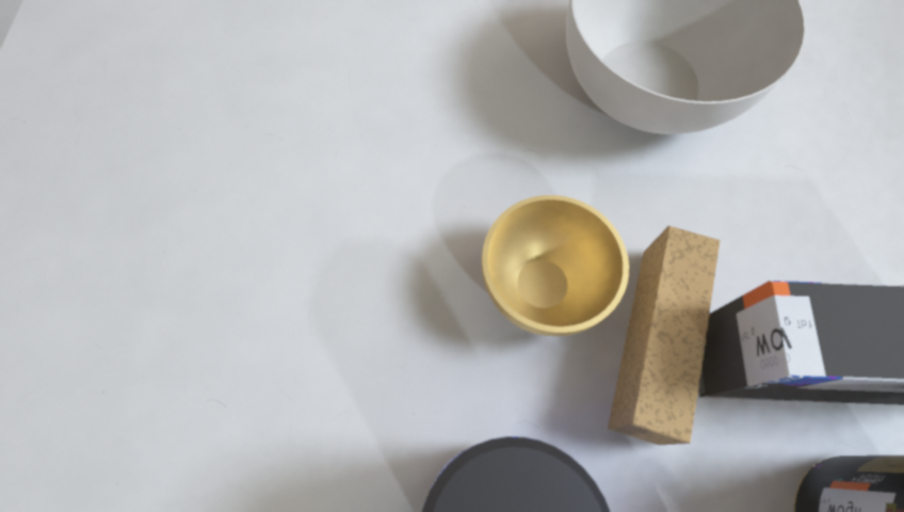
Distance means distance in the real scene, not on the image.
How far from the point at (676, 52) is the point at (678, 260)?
0.195 meters.
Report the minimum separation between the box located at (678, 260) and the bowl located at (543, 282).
0.017 meters.
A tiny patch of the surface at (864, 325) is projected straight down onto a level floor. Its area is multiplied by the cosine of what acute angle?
0 deg.
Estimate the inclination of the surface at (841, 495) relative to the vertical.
0 deg.
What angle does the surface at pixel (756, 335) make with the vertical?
0 deg.
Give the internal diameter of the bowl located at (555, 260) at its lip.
0.077 meters.
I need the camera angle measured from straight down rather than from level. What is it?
21 deg.
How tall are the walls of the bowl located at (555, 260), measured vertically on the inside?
0.043 meters.
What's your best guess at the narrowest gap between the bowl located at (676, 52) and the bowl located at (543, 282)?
0.069 meters.
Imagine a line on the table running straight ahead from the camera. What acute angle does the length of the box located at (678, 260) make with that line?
16 deg.
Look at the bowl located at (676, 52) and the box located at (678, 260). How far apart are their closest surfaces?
0.067 meters.
